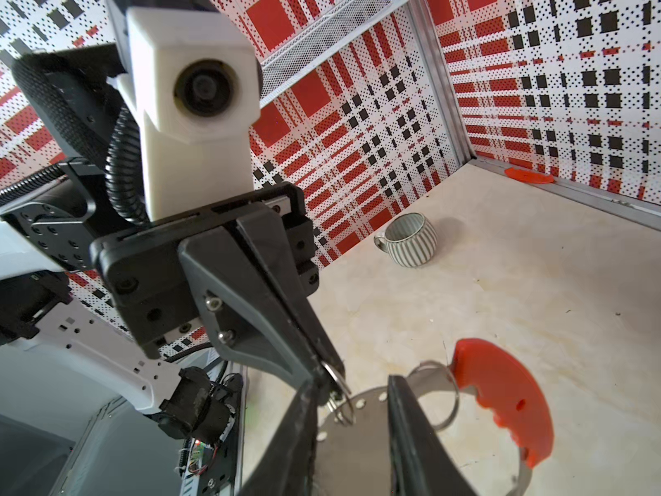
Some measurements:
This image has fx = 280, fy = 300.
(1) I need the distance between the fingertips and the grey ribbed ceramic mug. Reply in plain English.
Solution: About 44.0 centimeters from the grey ribbed ceramic mug.
